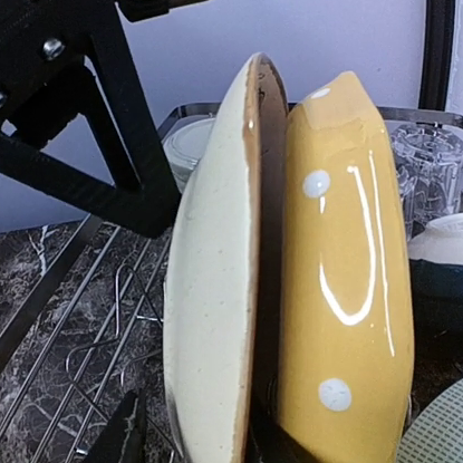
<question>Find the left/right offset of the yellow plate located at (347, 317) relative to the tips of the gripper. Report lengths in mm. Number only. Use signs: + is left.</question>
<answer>-30</answer>
